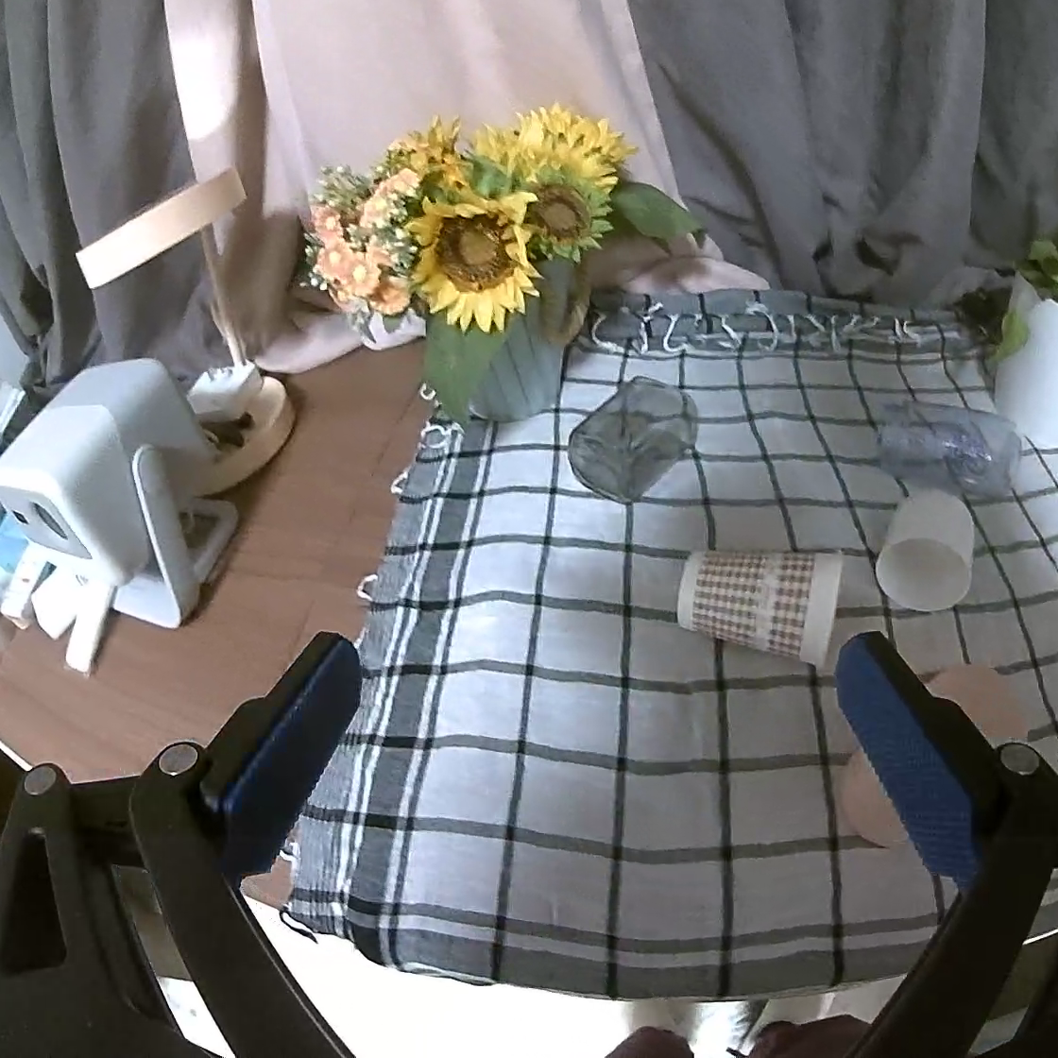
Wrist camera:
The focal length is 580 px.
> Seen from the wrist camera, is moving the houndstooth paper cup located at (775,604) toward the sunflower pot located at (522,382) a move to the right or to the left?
left
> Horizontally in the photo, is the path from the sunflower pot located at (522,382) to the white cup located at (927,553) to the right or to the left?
right
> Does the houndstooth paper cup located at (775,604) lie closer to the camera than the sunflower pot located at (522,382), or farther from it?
closer
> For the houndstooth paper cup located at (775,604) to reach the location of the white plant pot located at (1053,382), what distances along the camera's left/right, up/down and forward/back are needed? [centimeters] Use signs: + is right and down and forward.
[33.2, -16.0, 10.8]
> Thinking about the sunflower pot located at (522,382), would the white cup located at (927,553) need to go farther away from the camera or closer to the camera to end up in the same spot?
farther
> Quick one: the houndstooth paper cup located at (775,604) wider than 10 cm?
no
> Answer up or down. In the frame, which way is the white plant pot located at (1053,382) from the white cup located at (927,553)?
up
